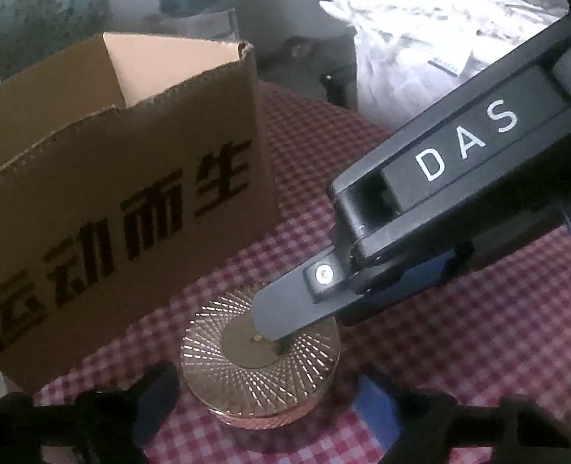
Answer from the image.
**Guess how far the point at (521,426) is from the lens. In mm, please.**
75 millimeters

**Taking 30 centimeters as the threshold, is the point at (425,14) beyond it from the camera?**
Yes

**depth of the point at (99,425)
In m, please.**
0.077 meters

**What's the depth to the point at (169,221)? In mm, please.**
185 millimeters

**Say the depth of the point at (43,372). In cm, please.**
16.8 centimeters

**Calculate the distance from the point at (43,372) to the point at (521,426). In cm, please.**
20.0 centimeters

